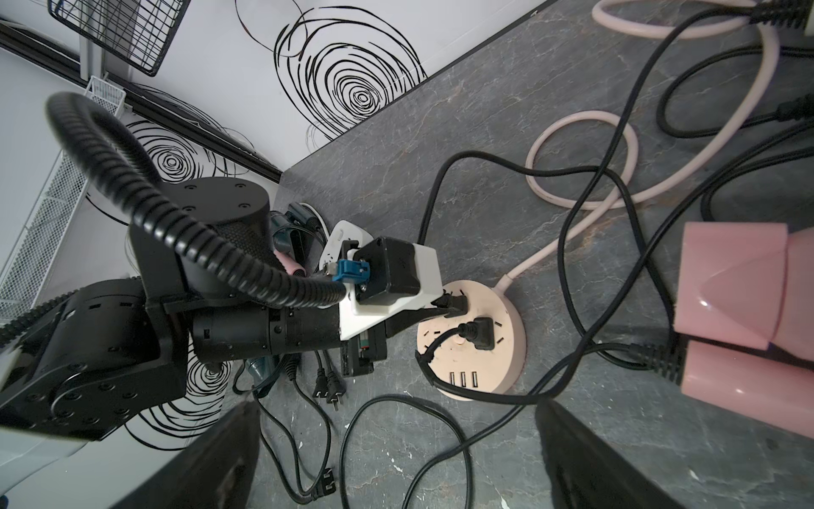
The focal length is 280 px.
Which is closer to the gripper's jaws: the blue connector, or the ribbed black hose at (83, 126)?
the blue connector
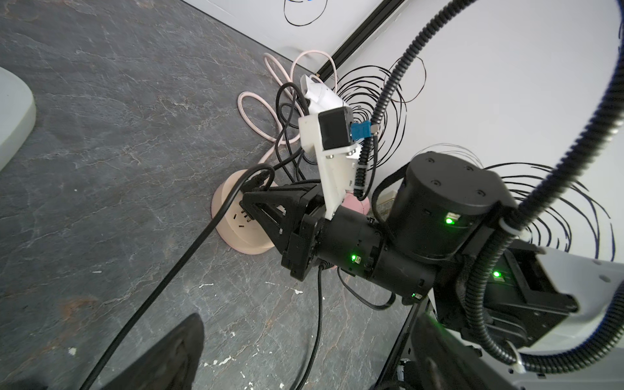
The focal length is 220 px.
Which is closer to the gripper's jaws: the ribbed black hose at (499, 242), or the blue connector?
the ribbed black hose
